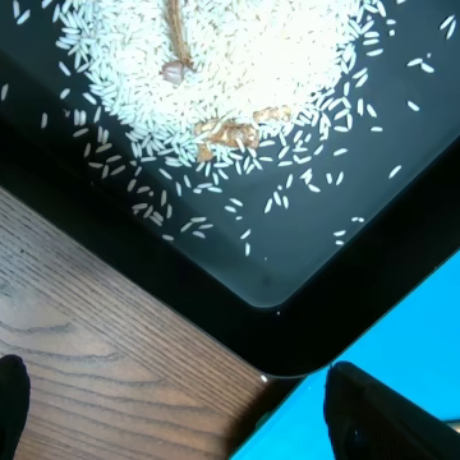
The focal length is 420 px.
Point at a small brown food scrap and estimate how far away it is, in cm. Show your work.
Pixel: (233, 132)
Endpoints: (194, 128), (259, 138)
Span in pixels = √((259 − 194)² + (138 − 128)²) = 66 px
Actual span ≈ 2.9 cm
Depth = focal length × actual span / span in pixels = 420 × 2.9 / 66 = 18.5 cm
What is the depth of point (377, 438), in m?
0.07
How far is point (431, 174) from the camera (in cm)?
19.1
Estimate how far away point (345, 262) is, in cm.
20.3
